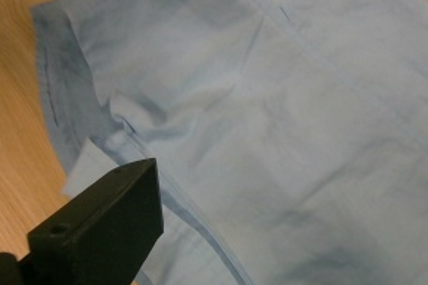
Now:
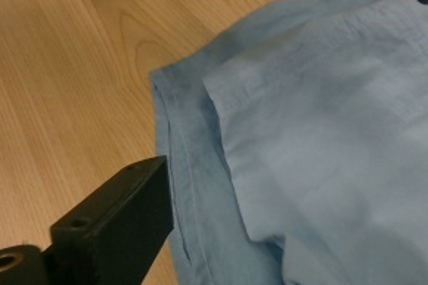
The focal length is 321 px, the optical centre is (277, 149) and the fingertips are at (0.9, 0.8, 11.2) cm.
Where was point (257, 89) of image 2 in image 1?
[100, 3]
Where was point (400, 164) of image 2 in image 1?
[213, 50]
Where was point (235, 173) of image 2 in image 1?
[93, 67]
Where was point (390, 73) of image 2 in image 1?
out of view
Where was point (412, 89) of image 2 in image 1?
[222, 0]
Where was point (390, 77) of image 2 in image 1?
out of view
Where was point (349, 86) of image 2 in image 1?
[174, 0]
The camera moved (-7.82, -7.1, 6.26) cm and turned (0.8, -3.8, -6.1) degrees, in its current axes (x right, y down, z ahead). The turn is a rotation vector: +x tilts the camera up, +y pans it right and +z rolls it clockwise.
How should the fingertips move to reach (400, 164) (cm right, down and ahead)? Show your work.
Match in image 1: (213, 50)
Lens distortion: small
With the camera's turn undone = (213, 50) rotated by (-0.8, 3.8, 6.1) degrees = (246, 51)
Shift in x = 246 - 400 = -154 px
Pixels from centre = 246 - 277 = -31 px
Depth = (focal length · move right - pixels from centre · move ahead) / shift = (321 · (-7.82) - (-31) · 6.26) / (-154) = (-2510.22 - (-194.06)) / (-154) = -2316.16 / (-154) = 15.0 cm
Right of the camera = (x - centre x) · depth / focal length = (400 - 277) · 15.0 / 321 = 5.7 cm
Down from the camera = (y - centre y) · depth / focal length = (164 - 149) · 15.0 / 321 = 0.7 cm
Offset = (right, down, depth) - fingertips = (5.7, 0.7, 15.0) - (0.9, 0.8, 11.2) = (4.8, -0.1, 3.8) cm
Between the fingers? no
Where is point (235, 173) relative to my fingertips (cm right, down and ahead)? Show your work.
Match in image 1: (93, 67)
Lens distortion: small
With the camera's turn undone = (93, 67) rotated by (-0.8, 3.8, 6.1) degrees = (130, 57)
Shift in y = 57 - 173 = -116 px
Pixels from centre = 57 - 149 = -92 px
Depth = (focal length · move down - pixels from centre · move ahead) / shift = (321 · (-7.1) - (-92) · 6.26) / (-116) = (-2279.1 - (-575.92)) / (-116) = -1703.18 / (-116) = 14.7 cm
Right of the camera = (x - centre x) · depth / focal length = (235 - 277) · 14.7 / 321 = -1.9 cm
Down from the camera = (y - centre y) · depth / focal length = (173 - 149) · 14.7 / 321 = 1.1 cm
Offset = (right, down, depth) - fingertips = (-1.9, 1.1, 14.7) - (0.9, 0.8, 11.2) = (-2.8, 0.3, 3.5) cm
Between the fingers? no
